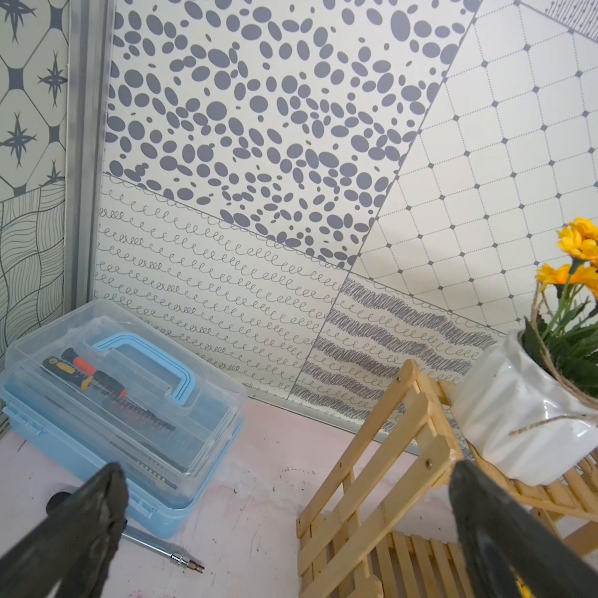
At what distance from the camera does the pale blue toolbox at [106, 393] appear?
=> 39.7 centimeters
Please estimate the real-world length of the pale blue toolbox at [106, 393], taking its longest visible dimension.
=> 26.1 centimeters
